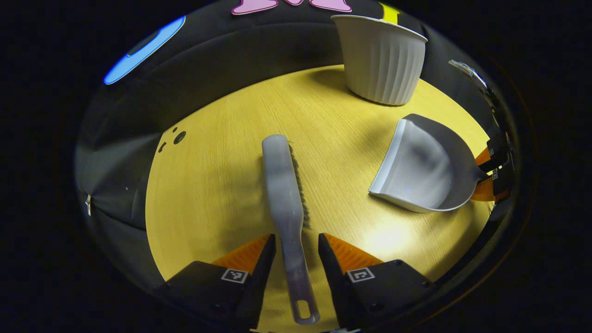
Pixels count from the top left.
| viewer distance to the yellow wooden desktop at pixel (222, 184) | 206 mm |
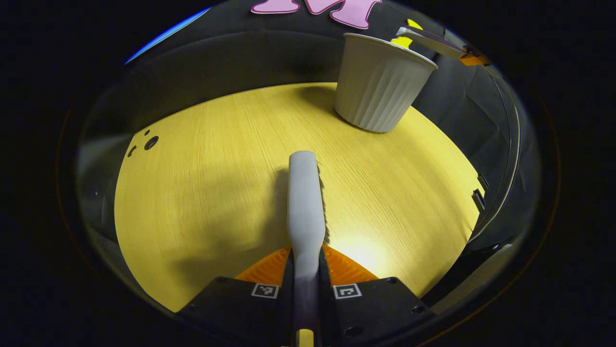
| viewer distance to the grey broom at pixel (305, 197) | 138 mm |
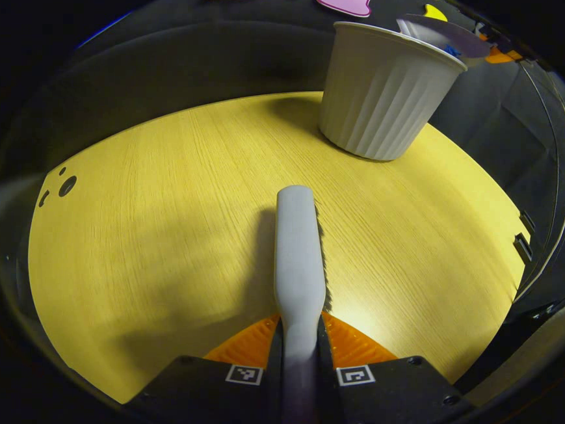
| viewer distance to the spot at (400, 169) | 284 mm |
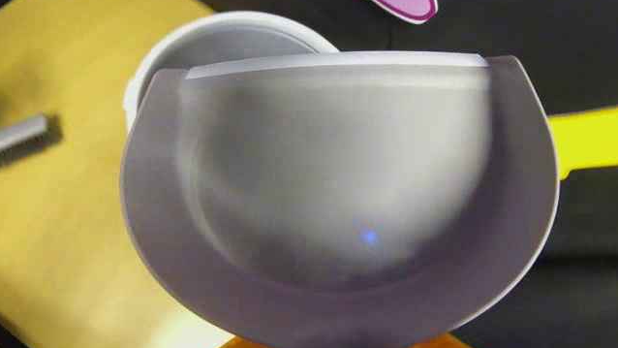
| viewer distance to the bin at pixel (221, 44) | 291 mm |
